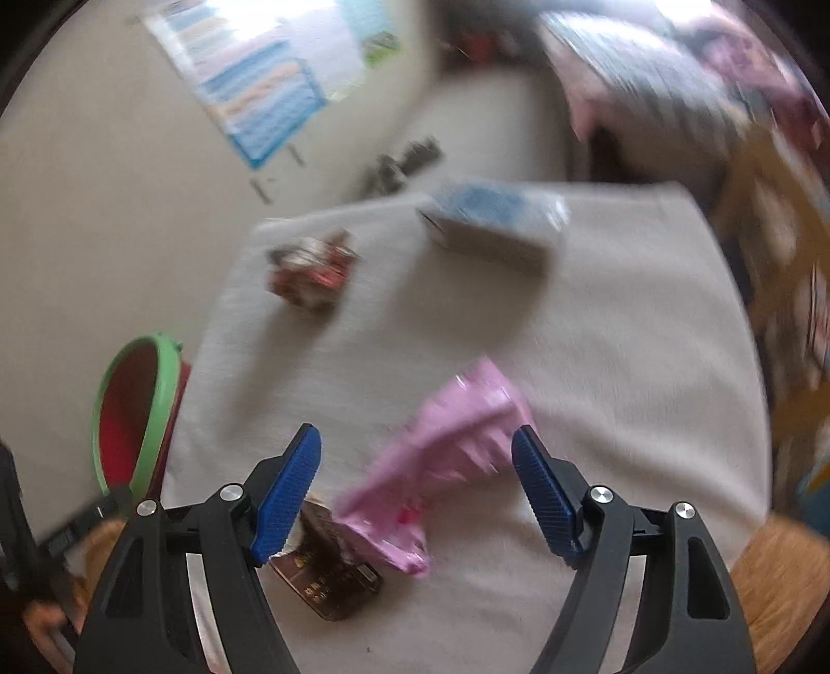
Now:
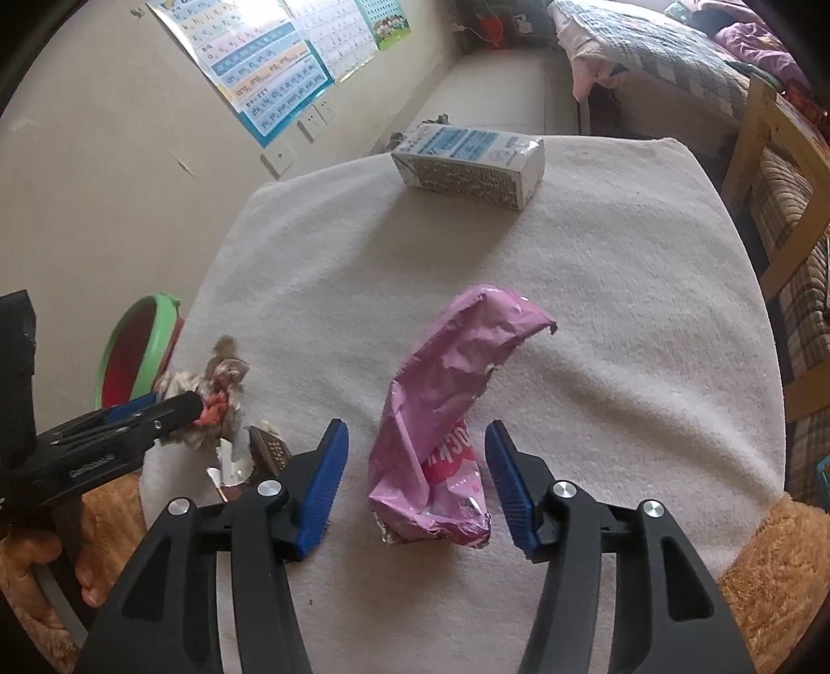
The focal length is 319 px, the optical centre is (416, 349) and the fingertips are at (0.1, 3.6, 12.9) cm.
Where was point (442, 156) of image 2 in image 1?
[478, 222]
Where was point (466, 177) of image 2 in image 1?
[497, 243]
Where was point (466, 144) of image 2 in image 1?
[499, 209]
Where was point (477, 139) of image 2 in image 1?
[508, 204]
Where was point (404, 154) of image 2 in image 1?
[437, 216]
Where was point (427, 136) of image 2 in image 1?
[457, 195]
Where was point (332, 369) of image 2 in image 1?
[371, 438]
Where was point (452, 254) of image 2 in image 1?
[483, 324]
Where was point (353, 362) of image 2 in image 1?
[392, 431]
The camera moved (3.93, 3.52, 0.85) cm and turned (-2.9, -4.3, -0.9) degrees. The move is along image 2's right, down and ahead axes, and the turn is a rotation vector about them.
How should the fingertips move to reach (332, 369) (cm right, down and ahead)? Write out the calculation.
Same point in image 1: (371, 438)
Lens distortion: small
Without the rotation = (371, 438) rotated by (2.9, 4.3, 0.9) degrees = (394, 420)
Shift in x = 394 - 332 = 62 px
Pixels from centre = 394 - 416 = -22 px
Depth = (focal length * move right - pixels from centre * move ahead) / shift = (319 * 3.93 - (-22) * 0.85) / 62 = (1253.67 - (-18.7)) / 62 = 1272.37 / 62 = 20.5 cm
Right of the camera ~ -5.5 cm
Down from the camera ~ 1.4 cm
Offset = (right, down, depth) - fingertips = (-5.5, 1.4, 20.5) - (0.1, 3.6, 12.9) = (-5.6, -2.2, 7.6) cm
If I closed now, would that point be between the fingertips? no
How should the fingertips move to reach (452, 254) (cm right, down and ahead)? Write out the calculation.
Same point in image 1: (483, 324)
Lens distortion: small
Without the rotation = (483, 324) rotated by (2.9, 4.3, 0.9) degrees = (509, 308)
Shift in x = 509 - 452 = 57 px
Pixels from centre = 509 - 416 = 93 px
Depth = (focal length * move right - pixels from centre * move ahead) / shift = (319 * 3.93 - 93 * 0.85) / 57 = (1253.67 - 79.05) / 57 = 1174.62 / 57 = 20.6 cm
Right of the camera ~ 2.4 cm
Down from the camera ~ -6.3 cm
Offset = (right, down, depth) - fingertips = (2.4, -6.3, 20.6) - (0.1, 3.6, 12.9) = (2.3, -9.9, 7.7) cm
If I closed now, would that point be between the fingertips? no
